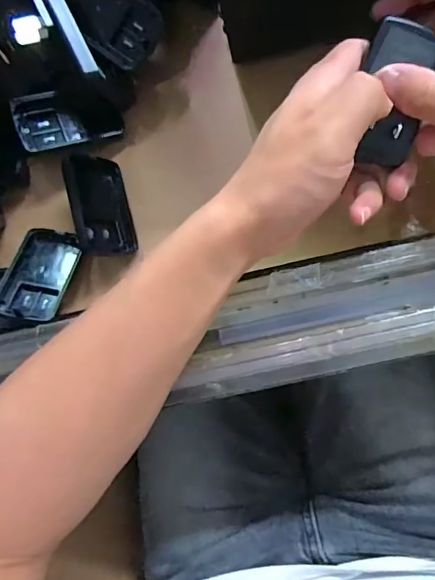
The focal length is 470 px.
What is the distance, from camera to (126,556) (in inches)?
18.84

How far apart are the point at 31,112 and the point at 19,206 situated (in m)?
0.069

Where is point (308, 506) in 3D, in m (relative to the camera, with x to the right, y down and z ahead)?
(0.088, 0.207, 0.448)

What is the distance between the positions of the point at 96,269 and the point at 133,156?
0.088 metres

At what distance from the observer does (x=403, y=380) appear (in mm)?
454

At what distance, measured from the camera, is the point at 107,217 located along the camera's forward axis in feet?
1.100

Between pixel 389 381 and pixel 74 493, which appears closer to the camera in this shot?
pixel 74 493

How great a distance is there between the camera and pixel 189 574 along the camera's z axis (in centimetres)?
44.4

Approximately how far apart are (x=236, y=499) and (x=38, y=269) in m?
0.286

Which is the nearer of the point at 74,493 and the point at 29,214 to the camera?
the point at 74,493

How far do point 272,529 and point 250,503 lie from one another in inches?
1.25

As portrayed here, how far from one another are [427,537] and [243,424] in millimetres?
191

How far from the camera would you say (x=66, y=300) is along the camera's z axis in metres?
0.326

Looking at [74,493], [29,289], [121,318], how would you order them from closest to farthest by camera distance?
1. [121,318]
2. [74,493]
3. [29,289]

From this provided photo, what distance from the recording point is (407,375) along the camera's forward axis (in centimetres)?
45.3

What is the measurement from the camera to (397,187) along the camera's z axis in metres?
0.243

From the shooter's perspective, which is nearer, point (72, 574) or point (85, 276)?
point (85, 276)

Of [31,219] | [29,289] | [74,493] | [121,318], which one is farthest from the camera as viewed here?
[31,219]

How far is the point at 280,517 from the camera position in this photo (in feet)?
1.462

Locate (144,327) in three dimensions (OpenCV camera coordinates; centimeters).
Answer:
(-3.4, 1.8, 22.8)

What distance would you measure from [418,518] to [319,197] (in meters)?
0.329

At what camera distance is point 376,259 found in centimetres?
27.5

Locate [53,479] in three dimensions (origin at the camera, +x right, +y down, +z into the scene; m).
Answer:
(-0.082, 0.096, 0.246)
